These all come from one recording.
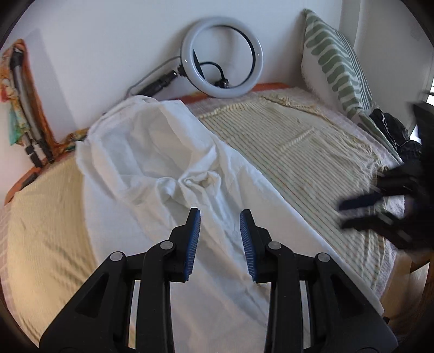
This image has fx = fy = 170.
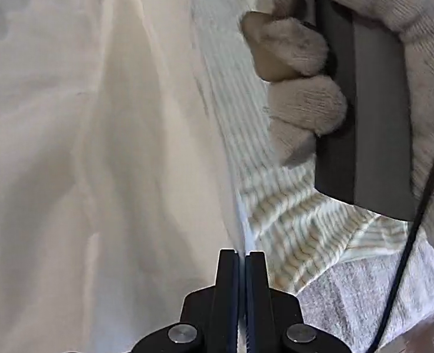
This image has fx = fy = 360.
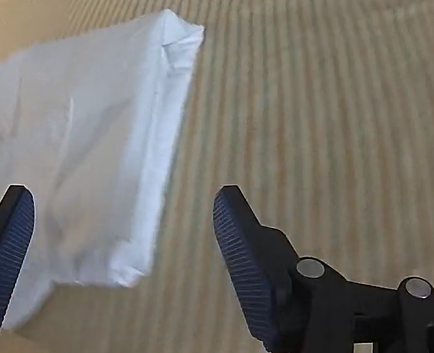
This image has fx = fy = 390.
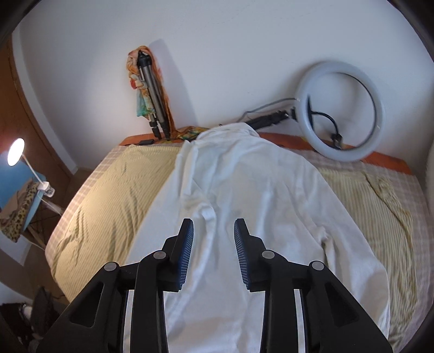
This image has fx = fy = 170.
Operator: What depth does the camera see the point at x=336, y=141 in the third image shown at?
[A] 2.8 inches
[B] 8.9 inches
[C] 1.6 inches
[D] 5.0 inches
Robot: B
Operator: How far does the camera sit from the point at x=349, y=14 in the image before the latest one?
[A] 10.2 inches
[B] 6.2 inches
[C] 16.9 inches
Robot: A
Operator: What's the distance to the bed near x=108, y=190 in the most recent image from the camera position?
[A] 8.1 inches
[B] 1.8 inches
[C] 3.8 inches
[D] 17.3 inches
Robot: D
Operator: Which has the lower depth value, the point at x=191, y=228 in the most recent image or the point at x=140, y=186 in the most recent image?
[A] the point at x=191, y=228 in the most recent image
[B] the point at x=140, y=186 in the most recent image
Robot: A
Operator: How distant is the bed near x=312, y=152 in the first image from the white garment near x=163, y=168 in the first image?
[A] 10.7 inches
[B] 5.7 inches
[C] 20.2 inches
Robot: A
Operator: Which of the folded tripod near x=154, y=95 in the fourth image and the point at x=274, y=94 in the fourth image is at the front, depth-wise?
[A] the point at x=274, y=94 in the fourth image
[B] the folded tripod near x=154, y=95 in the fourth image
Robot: A
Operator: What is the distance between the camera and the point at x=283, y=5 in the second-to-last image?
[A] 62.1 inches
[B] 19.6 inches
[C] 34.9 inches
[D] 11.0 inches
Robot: D
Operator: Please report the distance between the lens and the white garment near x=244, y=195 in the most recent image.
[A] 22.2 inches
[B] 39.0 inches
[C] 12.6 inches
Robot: C
